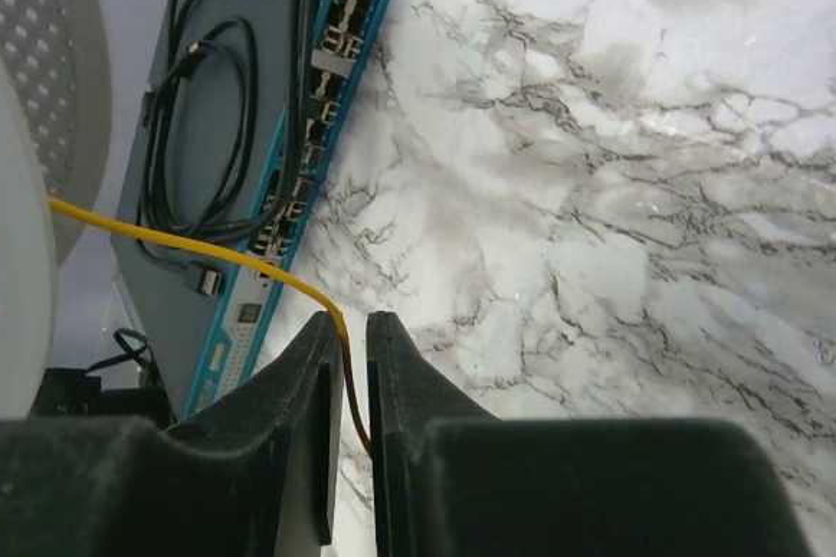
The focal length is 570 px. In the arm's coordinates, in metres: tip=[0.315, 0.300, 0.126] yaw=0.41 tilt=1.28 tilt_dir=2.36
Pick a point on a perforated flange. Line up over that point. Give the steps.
Perforated flange: at (56, 78)
Going straight down, the gripper lands at: (584, 340)
Offset right in the picture ≈ -0.023 m
Offset up in the picture ≈ 0.056 m
Picture right, in the arm's axes = (cos(yaw), sin(yaw)) = (cos(0.41), sin(0.41)) = (0.917, 0.399)
Picture up, in the arm's axes = (-sin(yaw), cos(yaw)) = (-0.399, 0.917)
Move = offset right × picture right + offset up × picture up = -0.023 × (0.917, 0.399) + 0.056 × (-0.399, 0.917) = (-0.043, 0.042) m
New position = tip + move = (0.315, 0.300) + (-0.043, 0.042) = (0.272, 0.342) m
Distance to move = √((-0.043)² + 0.042²) = 0.060 m
Lined up to begin with (within 0.02 m)? 0.060 ≥ 0.02, so no
